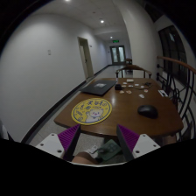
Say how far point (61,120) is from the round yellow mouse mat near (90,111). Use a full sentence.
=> Measured in 3D, the distance from point (61,120) to the round yellow mouse mat near (90,111) is 165mm.
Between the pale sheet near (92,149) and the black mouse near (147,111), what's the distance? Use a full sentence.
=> The real-world distance between the pale sheet near (92,149) and the black mouse near (147,111) is approximately 933mm.
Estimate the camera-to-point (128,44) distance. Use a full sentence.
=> Seen from the camera, point (128,44) lies at a depth of 4946mm.
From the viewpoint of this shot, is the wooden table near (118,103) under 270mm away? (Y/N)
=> N.
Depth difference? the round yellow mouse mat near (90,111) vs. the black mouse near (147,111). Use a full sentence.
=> The extra depth of the round yellow mouse mat near (90,111) over the black mouse near (147,111) is 109mm.
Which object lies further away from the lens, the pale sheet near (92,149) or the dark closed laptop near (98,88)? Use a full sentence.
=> When the pale sheet near (92,149) and the dark closed laptop near (98,88) are compared by camera distance, the farther is the pale sheet.
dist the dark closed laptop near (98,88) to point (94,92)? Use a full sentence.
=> The dark closed laptop near (98,88) and point (94,92) sit about 89mm from each other.
